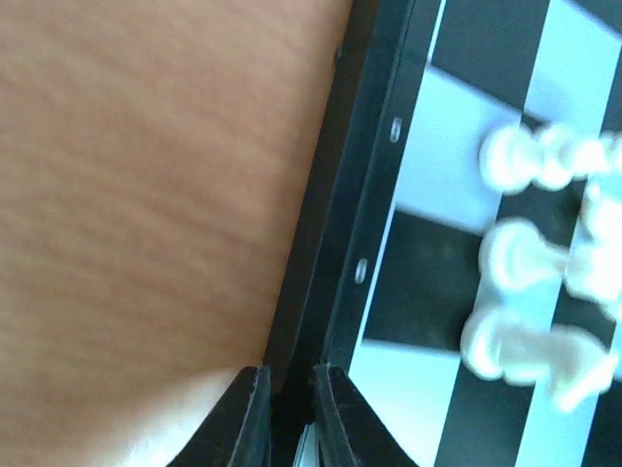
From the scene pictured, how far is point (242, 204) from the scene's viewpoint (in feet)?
0.332

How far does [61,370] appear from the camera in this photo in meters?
0.087

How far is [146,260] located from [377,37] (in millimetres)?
69

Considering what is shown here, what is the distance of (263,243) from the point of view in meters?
0.104

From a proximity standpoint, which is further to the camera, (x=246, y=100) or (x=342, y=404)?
(x=246, y=100)

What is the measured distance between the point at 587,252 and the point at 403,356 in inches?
1.77

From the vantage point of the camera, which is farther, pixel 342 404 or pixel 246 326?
pixel 246 326

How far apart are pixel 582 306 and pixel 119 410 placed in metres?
0.127

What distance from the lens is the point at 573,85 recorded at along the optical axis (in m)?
0.122

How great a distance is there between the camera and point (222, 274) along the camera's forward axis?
100 mm

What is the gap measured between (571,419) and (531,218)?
0.067 meters

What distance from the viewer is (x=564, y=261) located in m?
0.103

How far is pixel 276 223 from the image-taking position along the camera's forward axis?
105 millimetres

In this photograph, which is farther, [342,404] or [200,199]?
[200,199]

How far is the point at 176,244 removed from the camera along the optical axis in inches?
3.74

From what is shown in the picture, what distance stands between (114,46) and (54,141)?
22 mm

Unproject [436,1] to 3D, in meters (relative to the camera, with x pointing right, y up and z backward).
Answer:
(0.028, 0.051, -0.099)

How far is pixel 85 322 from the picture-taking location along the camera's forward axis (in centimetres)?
8.8

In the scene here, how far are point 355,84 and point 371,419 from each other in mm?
67

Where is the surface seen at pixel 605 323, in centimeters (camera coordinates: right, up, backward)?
(9.0, -2.7, -14.0)

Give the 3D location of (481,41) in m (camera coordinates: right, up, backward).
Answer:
(0.040, 0.045, -0.107)
